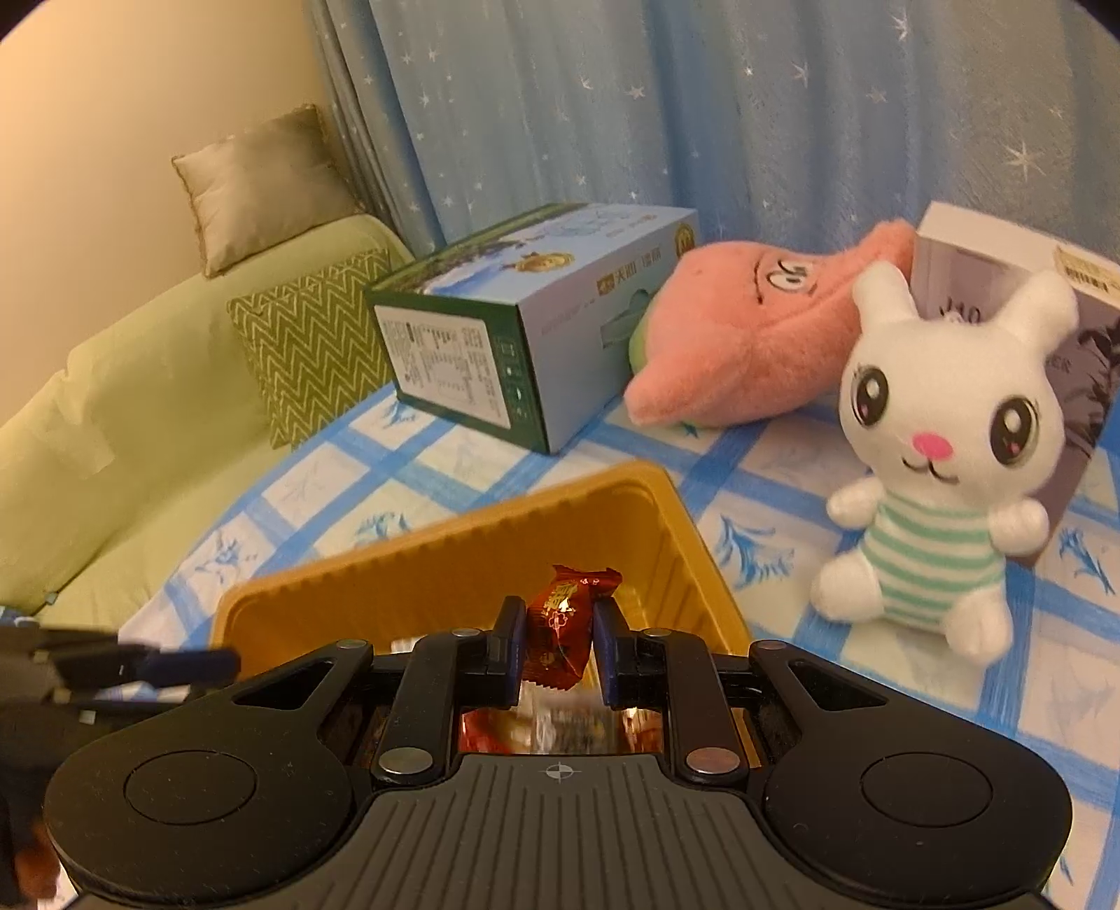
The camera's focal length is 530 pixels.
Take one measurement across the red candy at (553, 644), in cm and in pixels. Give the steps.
Physical size ≈ 3.4 cm
Opposite edges: (537, 684), (584, 571)
Size in the image = sqrt((584 - 537)^2 + (684 - 571)^2) = 122 px
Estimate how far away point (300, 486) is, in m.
0.441
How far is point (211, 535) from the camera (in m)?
0.412
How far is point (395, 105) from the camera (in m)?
0.958
